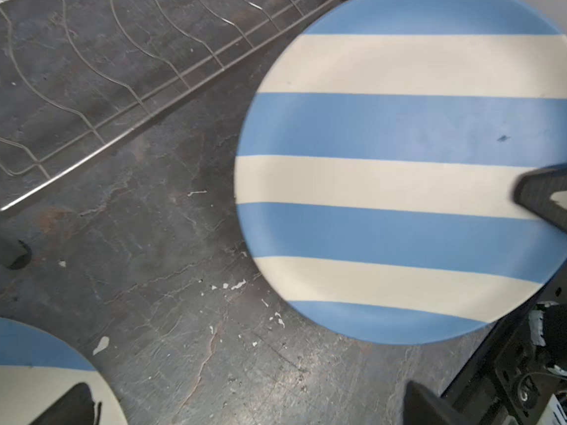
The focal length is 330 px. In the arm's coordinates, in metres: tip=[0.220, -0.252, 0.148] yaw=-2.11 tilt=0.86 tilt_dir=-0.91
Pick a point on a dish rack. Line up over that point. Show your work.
Dish rack: pixel (4, 37)
Where the gripper would land: (163, 357)
Error right in the image ~ -0.126 m
Error up in the image ~ 0.199 m
Image right, in the arm's axes = (cos(yaw), sin(yaw)) = (cos(-2.11), sin(-2.11)) = (-0.513, -0.858)
Image up, in the arm's axes = (-sin(yaw), cos(yaw)) = (0.858, -0.513)
Move = error right * image right + error up * image up = -0.126 * (-0.513, -0.858) + 0.199 * (0.858, -0.513) = (0.235, 0.006) m
Target = tip + move = (0.220, -0.252) + (0.235, 0.006) = (0.455, -0.246) m
Length of the move = sqrt(0.235**2 + 0.006**2) = 0.235 m
Lined up before moving (within 0.02 m)? 0.235 >= 0.02, so no
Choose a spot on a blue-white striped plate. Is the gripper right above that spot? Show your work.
Blue-white striped plate: pixel (429, 93)
Where the gripper would land: (163, 357)
Error right in the image ~ 0.111 m
Error up in the image ~ 0.132 m
Image right, in the arm's axes = (cos(yaw), sin(yaw)) = (cos(-2.11), sin(-2.11)) = (-0.513, -0.858)
Image up, in the arm's axes = (-sin(yaw), cos(yaw)) = (0.858, -0.513)
Move = error right * image right + error up * image up = 0.111 * (-0.513, -0.858) + 0.132 * (0.858, -0.513) = (0.056, -0.163) m
Target = tip + move = (0.220, -0.252) + (0.056, -0.163) = (0.276, -0.415) m
Length of the move = sqrt(0.056**2 + (-0.163)**2) = 0.172 m
Lined up (within 0.02 m)? 0.172 >= 0.02, so no
